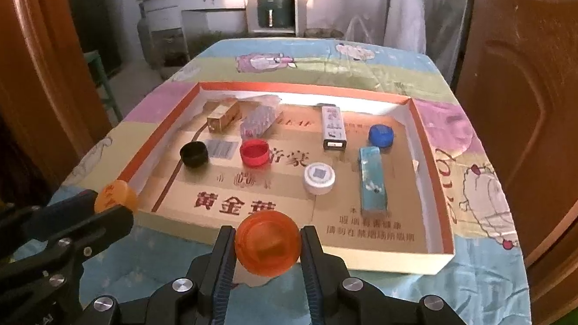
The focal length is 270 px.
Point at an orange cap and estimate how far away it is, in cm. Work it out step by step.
Location: (269, 240)
Edge pixels: (267, 210), (267, 276)
Size in the image = 276 − 210 = 66 px
True size ≈ 3.0 cm
Depth = focal length × true size ÷ size in the image = 270 × 3.0 ÷ 66 = 12.3 cm
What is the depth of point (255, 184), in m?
0.257
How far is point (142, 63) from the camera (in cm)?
242.4
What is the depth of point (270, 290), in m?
0.182
